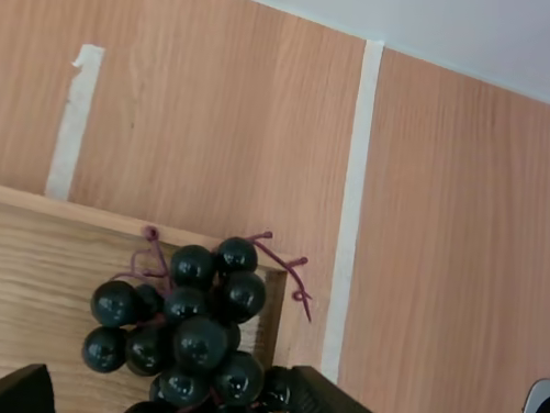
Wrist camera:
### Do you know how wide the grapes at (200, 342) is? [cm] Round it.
Close to 2 centimetres.

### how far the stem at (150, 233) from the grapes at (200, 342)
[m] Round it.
Close to 0.07 metres.

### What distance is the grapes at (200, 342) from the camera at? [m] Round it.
Roughly 0.16 metres from the viewpoint.

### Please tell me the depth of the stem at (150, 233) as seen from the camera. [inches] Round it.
Roughly 8 inches.

